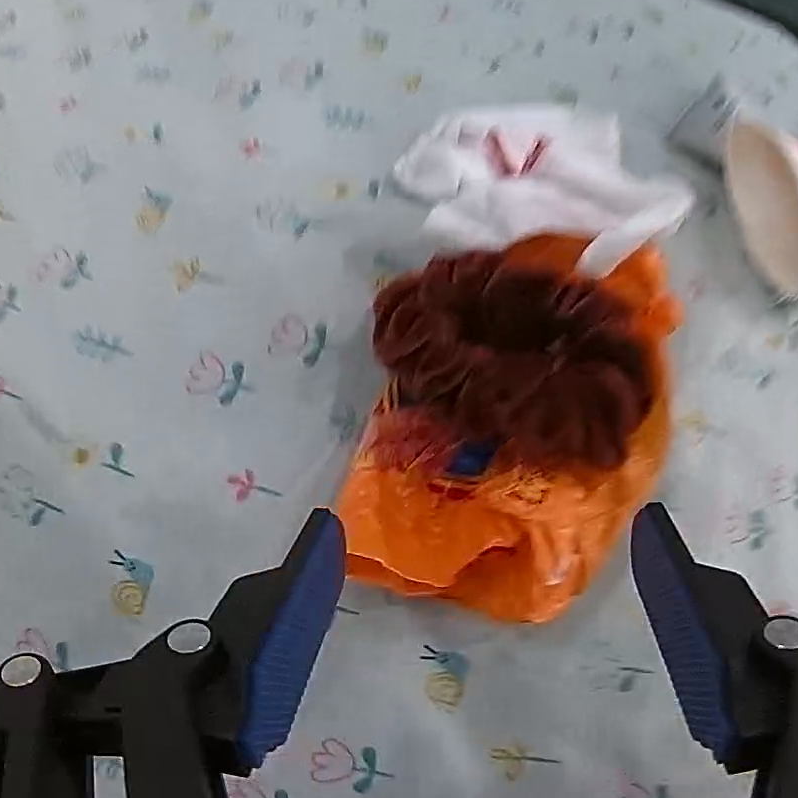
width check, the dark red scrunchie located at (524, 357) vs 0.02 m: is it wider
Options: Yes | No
Yes
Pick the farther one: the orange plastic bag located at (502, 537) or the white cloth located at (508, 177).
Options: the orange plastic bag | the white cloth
the white cloth
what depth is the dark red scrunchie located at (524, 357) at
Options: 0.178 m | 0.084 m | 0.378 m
0.178 m
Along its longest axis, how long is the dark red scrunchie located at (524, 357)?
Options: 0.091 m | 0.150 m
0.091 m
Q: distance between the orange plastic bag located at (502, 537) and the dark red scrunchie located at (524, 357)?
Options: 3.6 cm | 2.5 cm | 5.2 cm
5.2 cm
